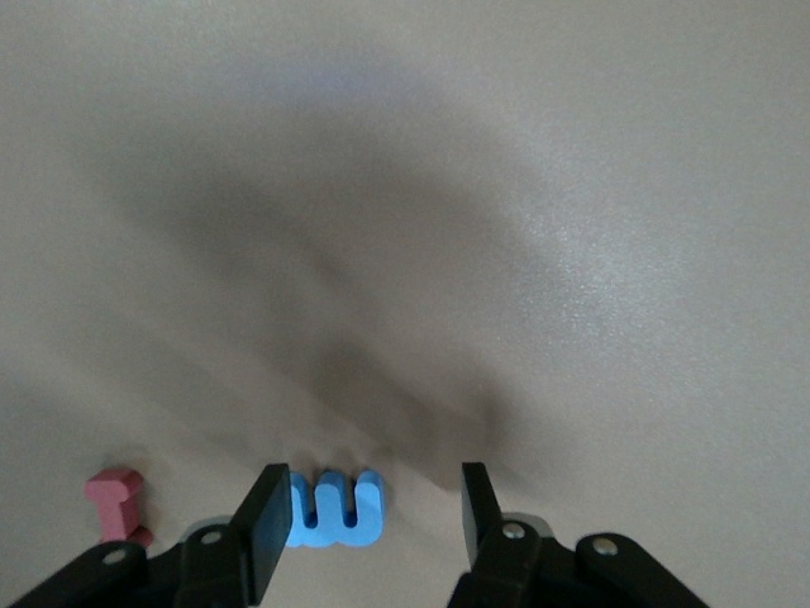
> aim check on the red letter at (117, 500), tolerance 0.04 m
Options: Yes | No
No
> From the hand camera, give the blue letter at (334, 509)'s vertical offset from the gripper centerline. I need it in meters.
down: 0.008 m
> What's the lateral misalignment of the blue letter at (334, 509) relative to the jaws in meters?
left: 0.014 m
